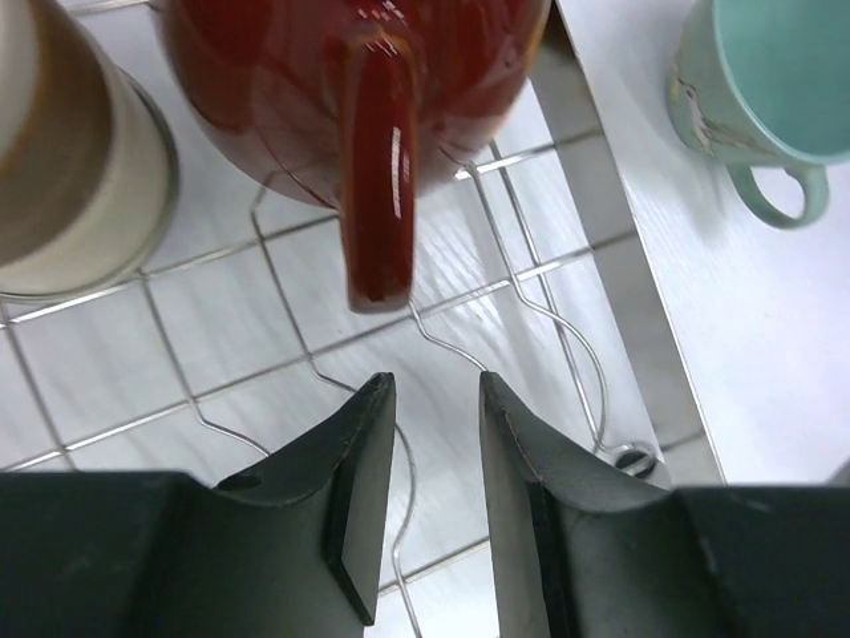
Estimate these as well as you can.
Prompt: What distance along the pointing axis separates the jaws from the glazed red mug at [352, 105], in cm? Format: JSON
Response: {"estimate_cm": 1.5}

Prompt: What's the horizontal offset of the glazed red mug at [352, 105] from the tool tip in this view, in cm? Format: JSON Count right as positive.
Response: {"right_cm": -1.6}

